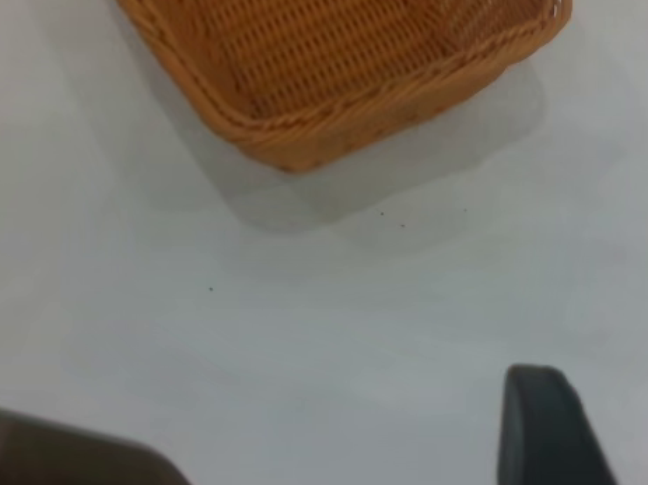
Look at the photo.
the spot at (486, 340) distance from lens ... 43.7 cm
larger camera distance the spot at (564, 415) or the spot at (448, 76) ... the spot at (448, 76)
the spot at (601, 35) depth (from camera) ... 52.0 cm
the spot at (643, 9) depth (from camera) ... 52.8 cm
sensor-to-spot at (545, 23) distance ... 41.1 cm
